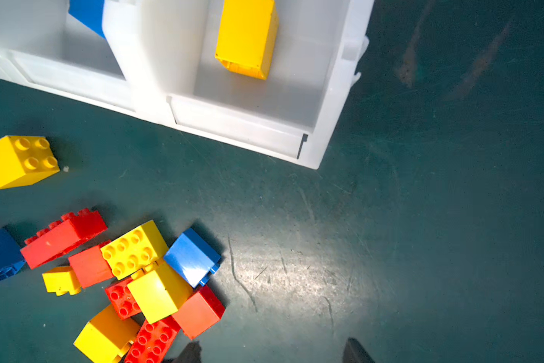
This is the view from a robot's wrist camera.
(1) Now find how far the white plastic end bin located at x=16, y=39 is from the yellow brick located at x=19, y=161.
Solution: About 8.7 centimetres.
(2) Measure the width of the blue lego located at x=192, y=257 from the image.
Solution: 4.3 centimetres or so.
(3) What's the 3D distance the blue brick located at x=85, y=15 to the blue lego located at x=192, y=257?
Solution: My estimate is 18.1 centimetres.
